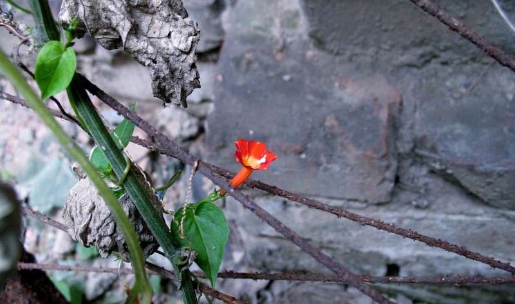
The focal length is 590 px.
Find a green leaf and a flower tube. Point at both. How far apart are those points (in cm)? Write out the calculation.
Green leaf: at (204, 235), depth ≈ 24.9 cm
Flower tube: at (250, 160), depth ≈ 26.1 cm
Gap across the image ≈ 3.7 cm
Depth gap = 26.1 - 24.9 = 1.2 cm
Total distance = √(gap across the image² + depth gap²) = √(3.7² + 1.2²) = 3.9 cm
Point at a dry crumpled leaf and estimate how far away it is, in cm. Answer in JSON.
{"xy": [101, 219], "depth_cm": 23.8}
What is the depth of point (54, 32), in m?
0.21
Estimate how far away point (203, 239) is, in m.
0.25
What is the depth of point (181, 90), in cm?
23.7
